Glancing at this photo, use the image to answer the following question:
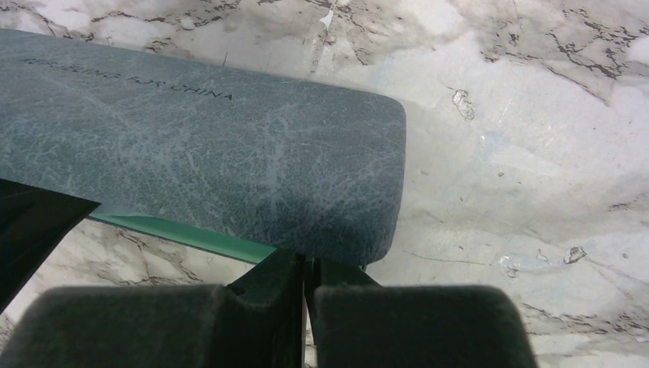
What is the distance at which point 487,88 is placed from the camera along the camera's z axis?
0.406 feet

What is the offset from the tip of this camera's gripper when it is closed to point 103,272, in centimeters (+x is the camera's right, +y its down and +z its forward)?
(-12.5, 3.3, 4.5)

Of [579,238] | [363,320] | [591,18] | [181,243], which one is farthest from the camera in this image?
[181,243]

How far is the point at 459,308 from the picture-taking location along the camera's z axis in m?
0.032

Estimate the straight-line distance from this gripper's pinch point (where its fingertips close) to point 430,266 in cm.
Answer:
5.7

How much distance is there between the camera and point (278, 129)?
0.282 ft

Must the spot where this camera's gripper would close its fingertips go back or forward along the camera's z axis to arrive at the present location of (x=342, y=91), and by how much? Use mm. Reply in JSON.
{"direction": "back", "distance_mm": 27}

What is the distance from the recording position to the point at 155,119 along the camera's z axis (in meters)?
0.081

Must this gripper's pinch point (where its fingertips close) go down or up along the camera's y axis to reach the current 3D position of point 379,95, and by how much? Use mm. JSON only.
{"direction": "up", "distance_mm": 53}

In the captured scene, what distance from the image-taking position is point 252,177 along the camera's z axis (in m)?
0.073

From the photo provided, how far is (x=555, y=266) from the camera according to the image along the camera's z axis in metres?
0.140

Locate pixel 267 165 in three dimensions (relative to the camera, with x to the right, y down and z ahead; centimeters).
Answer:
(-1.3, -0.5, 7.4)

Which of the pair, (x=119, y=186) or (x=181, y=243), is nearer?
(x=119, y=186)

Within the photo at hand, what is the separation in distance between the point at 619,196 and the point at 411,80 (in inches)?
3.63

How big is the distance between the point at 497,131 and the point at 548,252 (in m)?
0.057

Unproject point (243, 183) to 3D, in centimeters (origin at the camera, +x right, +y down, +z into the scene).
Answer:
(-1.8, -0.1, 7.3)

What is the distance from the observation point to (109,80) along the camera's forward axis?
96mm

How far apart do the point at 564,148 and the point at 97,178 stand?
153mm

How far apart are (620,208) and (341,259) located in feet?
0.397

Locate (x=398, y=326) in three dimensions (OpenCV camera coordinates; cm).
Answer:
(0.7, 1.3, 3.1)

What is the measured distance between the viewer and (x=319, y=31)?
129mm

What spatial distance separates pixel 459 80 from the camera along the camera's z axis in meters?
0.125

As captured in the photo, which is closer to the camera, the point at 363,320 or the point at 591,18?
the point at 363,320

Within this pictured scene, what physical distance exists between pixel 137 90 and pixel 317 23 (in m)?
0.071

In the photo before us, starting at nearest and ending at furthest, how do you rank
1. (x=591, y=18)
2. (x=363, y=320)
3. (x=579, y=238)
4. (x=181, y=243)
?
(x=363, y=320)
(x=591, y=18)
(x=579, y=238)
(x=181, y=243)

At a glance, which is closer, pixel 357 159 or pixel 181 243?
pixel 357 159

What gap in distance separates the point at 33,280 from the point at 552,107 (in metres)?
0.298
